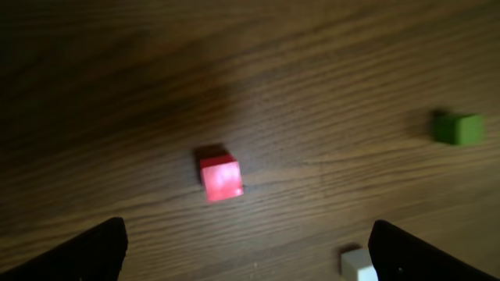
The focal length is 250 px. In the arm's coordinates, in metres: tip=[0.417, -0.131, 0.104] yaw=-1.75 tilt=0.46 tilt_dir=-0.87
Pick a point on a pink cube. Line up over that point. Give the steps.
Pink cube: pixel (220, 176)
Where the gripper would land: (215, 178)
Gap right in the image ~ 0.004 m
Gap up in the image ~ 0.001 m
Image right, in the arm's axes = (cos(yaw), sin(yaw)) = (cos(-1.75), sin(-1.75)) = (-0.178, -0.984)
Image up, in the arm's axes = (-sin(yaw), cos(yaw)) = (0.984, -0.178)
Move = gap right * image right + gap up * image up = 0.004 * (-0.178, -0.984) + 0.001 * (0.984, -0.178) = (0.000, -0.004) m
Target = tip + move = (0.417, -0.131) + (0.000, -0.004) = (0.417, -0.135) m
Distance to move = sqrt(0.000**2 + (-0.004)**2) = 0.004 m
Lined up before moving (within 0.02 m)? 0.004 < 0.02, so yes
